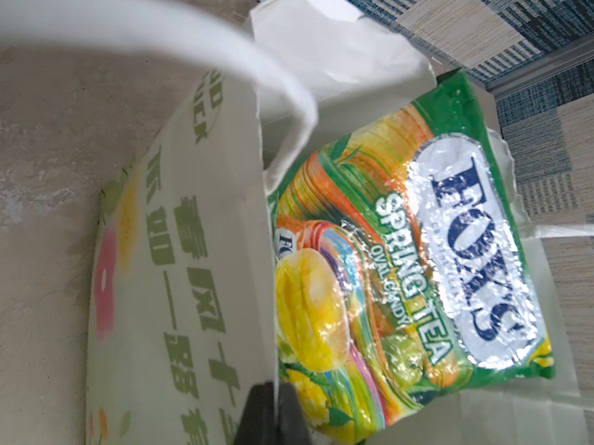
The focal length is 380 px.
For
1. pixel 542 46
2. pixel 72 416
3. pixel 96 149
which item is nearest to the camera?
pixel 72 416

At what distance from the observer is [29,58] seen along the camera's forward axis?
0.963ft

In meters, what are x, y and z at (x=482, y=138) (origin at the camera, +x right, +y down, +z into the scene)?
(0.079, -0.035, 0.166)

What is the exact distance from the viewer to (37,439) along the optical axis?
264 mm

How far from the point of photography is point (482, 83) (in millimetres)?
886

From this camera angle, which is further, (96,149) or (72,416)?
(96,149)

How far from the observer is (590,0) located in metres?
0.671

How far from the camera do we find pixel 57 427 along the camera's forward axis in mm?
273

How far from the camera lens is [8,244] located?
26.9 centimetres

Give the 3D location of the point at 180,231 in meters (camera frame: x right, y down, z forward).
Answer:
(-0.046, 0.003, 0.147)

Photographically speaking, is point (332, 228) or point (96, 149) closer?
point (332, 228)

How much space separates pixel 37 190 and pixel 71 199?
0.024 meters

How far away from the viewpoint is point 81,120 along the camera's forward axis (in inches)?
12.28

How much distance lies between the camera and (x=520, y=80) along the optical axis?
858mm

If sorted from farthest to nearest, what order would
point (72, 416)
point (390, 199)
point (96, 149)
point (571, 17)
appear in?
point (571, 17) > point (96, 149) > point (72, 416) > point (390, 199)

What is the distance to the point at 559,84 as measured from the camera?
811 mm

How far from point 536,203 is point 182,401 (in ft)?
2.908

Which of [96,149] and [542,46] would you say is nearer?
[96,149]

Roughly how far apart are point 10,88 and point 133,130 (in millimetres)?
96

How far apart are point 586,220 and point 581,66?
0.293m

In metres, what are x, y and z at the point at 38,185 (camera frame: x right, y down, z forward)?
(-0.203, -0.027, 0.286)

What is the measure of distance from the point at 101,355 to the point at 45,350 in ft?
0.206

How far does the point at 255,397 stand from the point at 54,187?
28.1 centimetres
